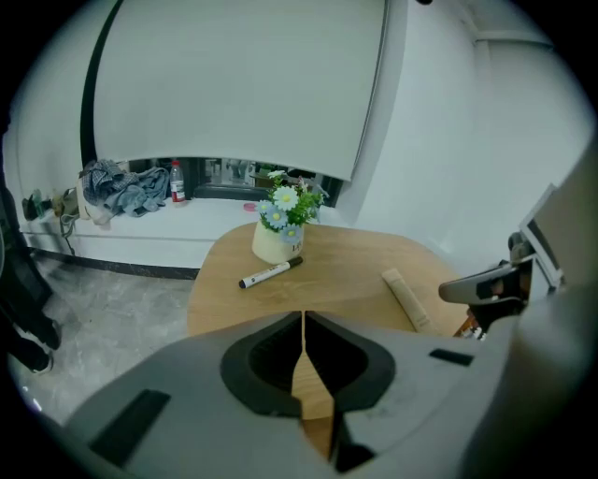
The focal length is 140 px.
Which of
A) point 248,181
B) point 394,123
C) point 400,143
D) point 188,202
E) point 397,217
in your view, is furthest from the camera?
point 248,181

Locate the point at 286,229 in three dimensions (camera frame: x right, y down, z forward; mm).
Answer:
(-23, -16, 214)

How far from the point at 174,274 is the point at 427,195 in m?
1.58

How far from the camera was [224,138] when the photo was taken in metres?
0.52

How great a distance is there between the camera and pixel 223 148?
541 millimetres

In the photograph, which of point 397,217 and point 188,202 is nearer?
point 188,202

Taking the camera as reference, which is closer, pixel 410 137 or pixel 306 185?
pixel 306 185

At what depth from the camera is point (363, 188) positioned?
0.68 metres

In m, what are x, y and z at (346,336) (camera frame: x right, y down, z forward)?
(0.025, 0.053, 0.067)

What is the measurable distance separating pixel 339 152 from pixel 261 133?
15.35 inches

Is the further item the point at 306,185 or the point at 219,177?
the point at 219,177

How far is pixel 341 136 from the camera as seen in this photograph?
592 mm

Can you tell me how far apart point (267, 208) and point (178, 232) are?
22.45 inches

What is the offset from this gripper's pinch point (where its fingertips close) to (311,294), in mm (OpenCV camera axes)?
(11, 47, 143)

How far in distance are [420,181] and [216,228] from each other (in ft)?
3.73

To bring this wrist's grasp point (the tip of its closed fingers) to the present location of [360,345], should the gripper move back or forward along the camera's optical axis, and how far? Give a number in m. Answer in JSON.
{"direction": "back", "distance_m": 0.053}

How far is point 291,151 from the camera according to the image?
0.60m

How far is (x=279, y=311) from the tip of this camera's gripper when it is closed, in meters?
0.12

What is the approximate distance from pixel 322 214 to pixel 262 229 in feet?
2.08

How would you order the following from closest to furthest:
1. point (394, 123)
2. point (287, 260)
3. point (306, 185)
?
1. point (306, 185)
2. point (287, 260)
3. point (394, 123)

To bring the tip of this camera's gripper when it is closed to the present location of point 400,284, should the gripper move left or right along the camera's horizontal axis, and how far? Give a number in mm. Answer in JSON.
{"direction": "right", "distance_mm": 230}

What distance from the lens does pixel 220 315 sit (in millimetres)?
178

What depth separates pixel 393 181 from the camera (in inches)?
24.84

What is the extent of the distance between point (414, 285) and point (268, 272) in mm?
396

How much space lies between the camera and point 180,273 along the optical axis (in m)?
0.57

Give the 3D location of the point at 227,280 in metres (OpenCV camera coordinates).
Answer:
(-0.134, 0.072, 0.235)

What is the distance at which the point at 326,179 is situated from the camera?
3.234 ft
